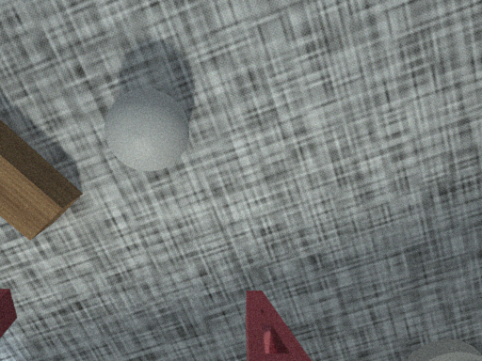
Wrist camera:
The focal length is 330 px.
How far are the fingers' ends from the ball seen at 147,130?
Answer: 0.156 metres
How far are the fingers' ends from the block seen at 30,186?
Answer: 0.224 metres
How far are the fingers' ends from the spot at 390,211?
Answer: 0.277 metres
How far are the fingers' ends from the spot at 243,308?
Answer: 0.271 metres
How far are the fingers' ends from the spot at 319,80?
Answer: 0.239 metres
